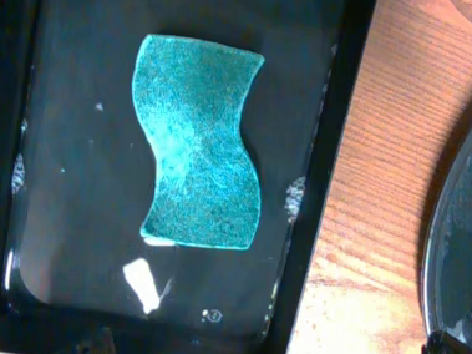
<question>How close are the fingertips to the green sponge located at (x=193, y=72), distance-wise?
A) 167 millimeters B) 238 millimeters</question>
<answer>A</answer>
<question>What's the depth of the rectangular black tray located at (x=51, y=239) in this frame?
A) 252 millimeters B) 128 millimeters C) 493 millimeters D) 967 millimeters</question>
<answer>A</answer>
<question>In this wrist-cam shot, is the rectangular black tray on the left or the right side of the fingers?
A) right B) left</question>
<answer>B</answer>
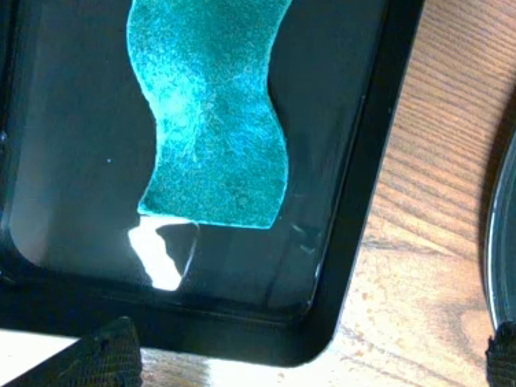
<question>How close are the fingertips to the green sponge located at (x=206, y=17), distance-wise?
A) 79 millimeters B) 318 millimeters C) 158 millimeters</question>
<answer>C</answer>
<question>What's the depth of the rectangular black tray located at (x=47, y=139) in this frame?
A) 93 millimeters B) 221 millimeters C) 143 millimeters</question>
<answer>B</answer>
<question>In this wrist-cam shot, is the rectangular black tray on the left or the right side of the fingers?
A) left B) right</question>
<answer>A</answer>
